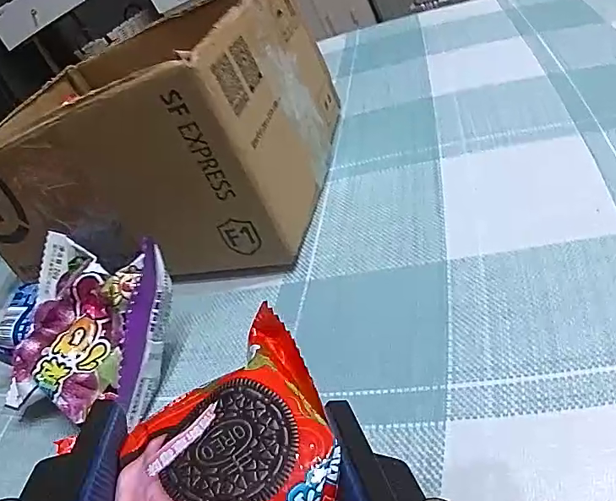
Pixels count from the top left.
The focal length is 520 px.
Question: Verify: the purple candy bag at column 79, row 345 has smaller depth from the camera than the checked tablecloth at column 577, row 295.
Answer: no

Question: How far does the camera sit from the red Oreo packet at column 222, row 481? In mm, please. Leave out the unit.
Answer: 96

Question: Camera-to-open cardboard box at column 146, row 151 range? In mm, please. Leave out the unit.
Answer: 203

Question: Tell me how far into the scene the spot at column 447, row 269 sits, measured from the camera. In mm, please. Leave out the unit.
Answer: 193

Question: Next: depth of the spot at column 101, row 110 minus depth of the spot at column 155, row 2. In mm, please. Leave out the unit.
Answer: -1348

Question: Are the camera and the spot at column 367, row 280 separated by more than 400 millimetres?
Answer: no

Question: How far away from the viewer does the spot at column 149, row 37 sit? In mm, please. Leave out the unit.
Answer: 339

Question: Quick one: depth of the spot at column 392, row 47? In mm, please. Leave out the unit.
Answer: 394

